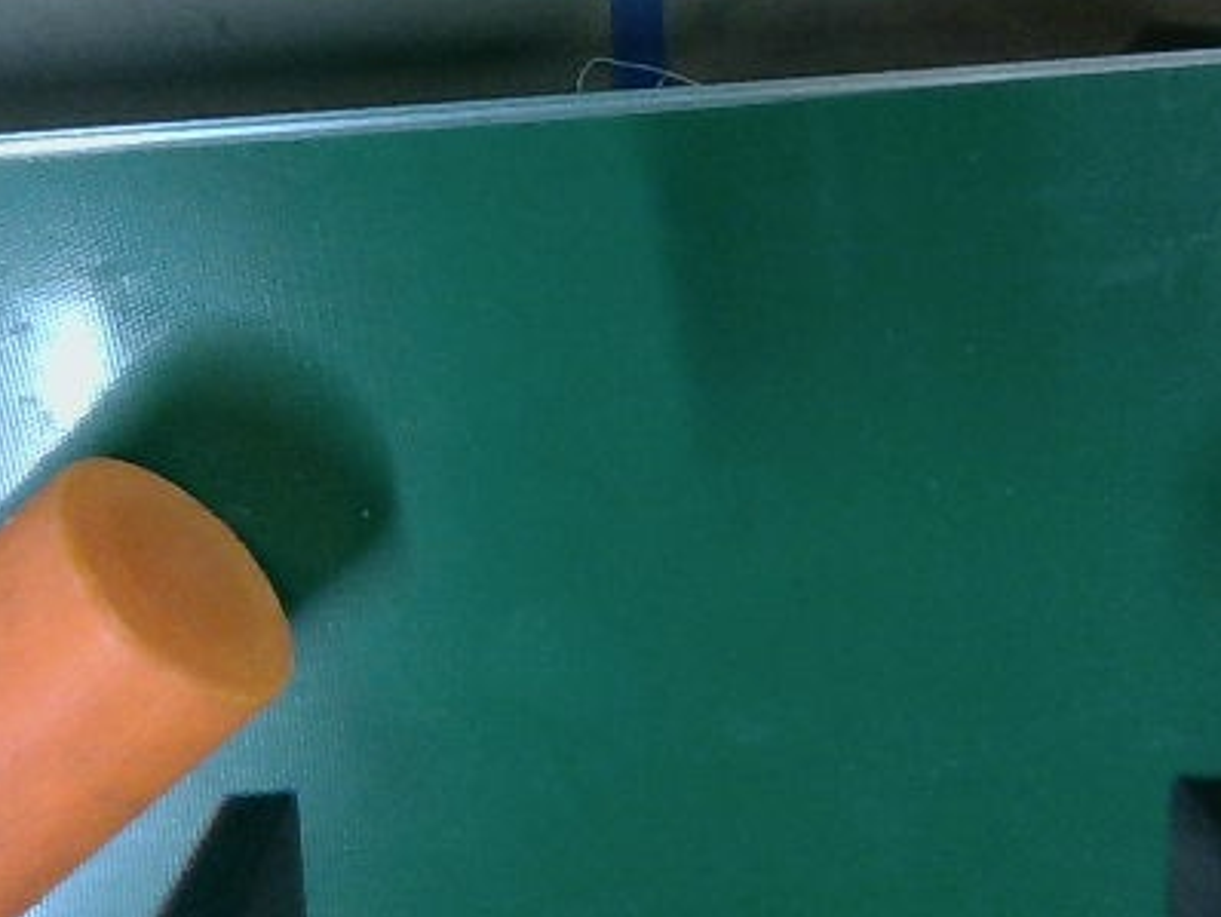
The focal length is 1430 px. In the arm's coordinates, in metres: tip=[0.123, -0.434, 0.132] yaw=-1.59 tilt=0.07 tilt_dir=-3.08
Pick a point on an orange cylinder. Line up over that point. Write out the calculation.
Orange cylinder: pixel (105, 639)
Spot straight below the gripper: (692, 594)
Offset right in the picture: about -0.080 m
Offset up in the picture: about 0.009 m, ignoring height (the point only appears below the landing spot because of the viewpoint)
Picture right, in the arm's axes = (cos(yaw), sin(yaw)) = (cos(-1.59), sin(-1.59)) = (-0.019, -1.000)
Picture up, in the arm's axes = (-sin(yaw), cos(yaw)) = (1.000, -0.019)
Move = offset right * picture right + offset up * picture up = -0.080 * (-0.019, -1.000) + 0.009 * (1.000, -0.019) = (0.011, 0.080) m
Target = tip + move = (0.123, -0.434) + (0.011, 0.080) = (0.134, -0.354) m
Distance to move = sqrt(0.011^2 + 0.080^2) = 0.081 m
Lined up already (within 0.02 m)? 0.081 >= 0.02, so no
